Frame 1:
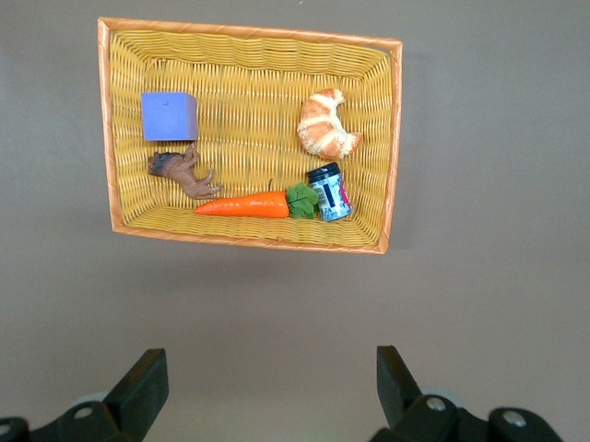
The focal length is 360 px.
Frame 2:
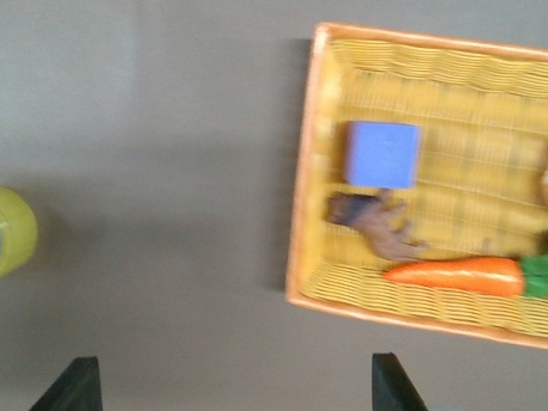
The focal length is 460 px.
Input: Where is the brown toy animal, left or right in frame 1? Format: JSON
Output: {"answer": "left"}
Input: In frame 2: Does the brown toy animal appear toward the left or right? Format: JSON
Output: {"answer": "right"}
